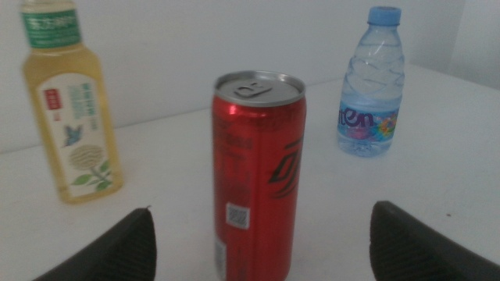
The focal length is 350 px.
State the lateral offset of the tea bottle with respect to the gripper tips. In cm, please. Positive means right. -15.2
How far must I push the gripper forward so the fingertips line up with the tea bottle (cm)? 18.6
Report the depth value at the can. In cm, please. 20.0
